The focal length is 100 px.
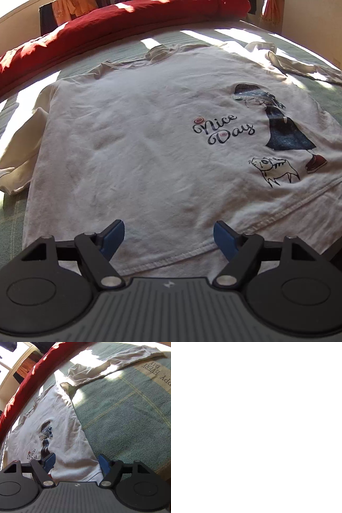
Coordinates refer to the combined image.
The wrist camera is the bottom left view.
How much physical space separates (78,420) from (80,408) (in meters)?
0.036

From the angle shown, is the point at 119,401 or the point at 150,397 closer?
the point at 150,397

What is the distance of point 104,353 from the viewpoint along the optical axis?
0.327 meters

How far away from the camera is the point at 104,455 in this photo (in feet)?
0.389

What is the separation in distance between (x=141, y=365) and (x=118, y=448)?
22.3cm

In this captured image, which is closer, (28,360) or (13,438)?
(13,438)

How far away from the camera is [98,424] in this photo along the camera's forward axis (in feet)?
0.620

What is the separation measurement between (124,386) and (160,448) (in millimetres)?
149

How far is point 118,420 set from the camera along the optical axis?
16.8 centimetres

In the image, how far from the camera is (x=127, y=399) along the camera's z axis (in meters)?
0.177

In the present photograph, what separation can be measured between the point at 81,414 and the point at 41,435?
5.74 inches

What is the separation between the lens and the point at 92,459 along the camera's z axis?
16.0 centimetres

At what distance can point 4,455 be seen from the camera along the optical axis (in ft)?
1.224

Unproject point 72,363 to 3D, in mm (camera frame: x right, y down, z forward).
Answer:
(-69, -370, 475)

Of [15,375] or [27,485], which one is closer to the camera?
[27,485]

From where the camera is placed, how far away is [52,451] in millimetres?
220

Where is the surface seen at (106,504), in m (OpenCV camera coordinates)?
(0.012, 0.040, 0.038)
